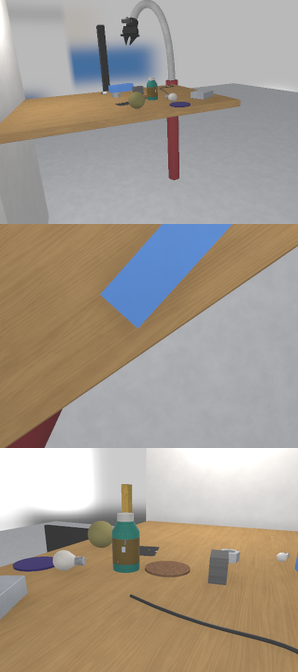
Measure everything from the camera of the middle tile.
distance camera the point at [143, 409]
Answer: 1.21 m.
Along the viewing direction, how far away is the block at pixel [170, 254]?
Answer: 0.34 m.
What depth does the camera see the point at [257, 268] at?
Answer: 0.39 m.
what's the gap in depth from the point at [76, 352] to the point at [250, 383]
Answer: 0.85 m.
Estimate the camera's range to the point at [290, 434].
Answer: 1.27 m.
